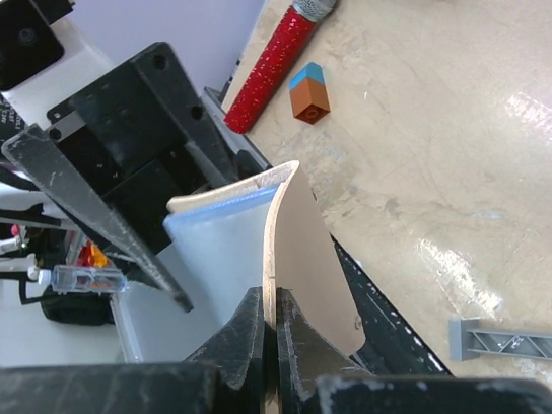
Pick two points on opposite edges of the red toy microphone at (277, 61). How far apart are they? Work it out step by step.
True span ~ 4.1 cm
Endpoints: (262, 51), (289, 69)
Span in pixels = sqrt((289 - 262)**2 + (69 - 51)**2) = 32 px
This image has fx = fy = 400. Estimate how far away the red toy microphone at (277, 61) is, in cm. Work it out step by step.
Depth = focal length * true span / span in pixels = 400 * 4.1 / 32 = 51.2 cm
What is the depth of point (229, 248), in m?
0.17
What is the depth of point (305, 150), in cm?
50.2
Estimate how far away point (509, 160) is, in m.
0.31
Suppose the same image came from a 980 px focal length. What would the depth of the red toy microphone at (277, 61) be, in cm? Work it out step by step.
Depth = focal length * true span / span in pixels = 980 * 4.1 / 32 = 125.6 cm
